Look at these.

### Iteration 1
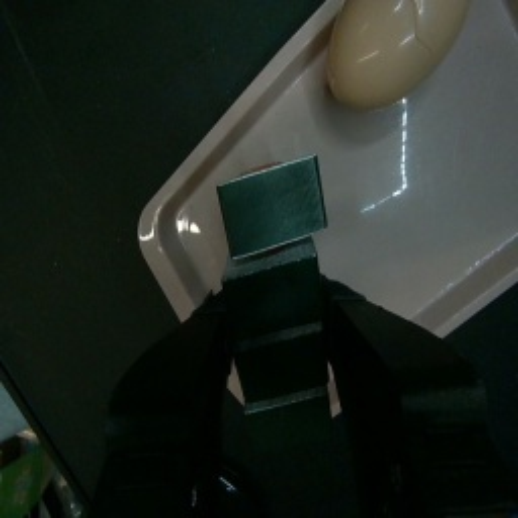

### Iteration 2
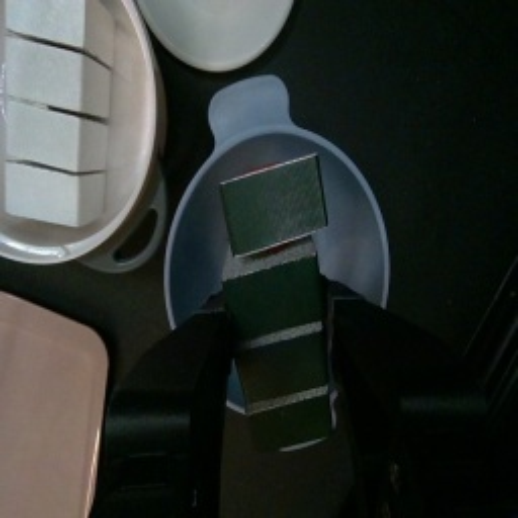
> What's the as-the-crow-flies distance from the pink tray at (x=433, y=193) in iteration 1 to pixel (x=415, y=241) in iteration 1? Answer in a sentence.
The real-world distance between the pink tray at (x=433, y=193) in iteration 1 and pixel (x=415, y=241) in iteration 1 is approximately 2.2 cm.
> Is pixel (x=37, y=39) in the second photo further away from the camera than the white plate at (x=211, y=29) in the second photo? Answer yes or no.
No.
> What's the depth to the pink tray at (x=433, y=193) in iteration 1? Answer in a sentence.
The pink tray at (x=433, y=193) in iteration 1 lies at roughly 17.7 cm from the camera.
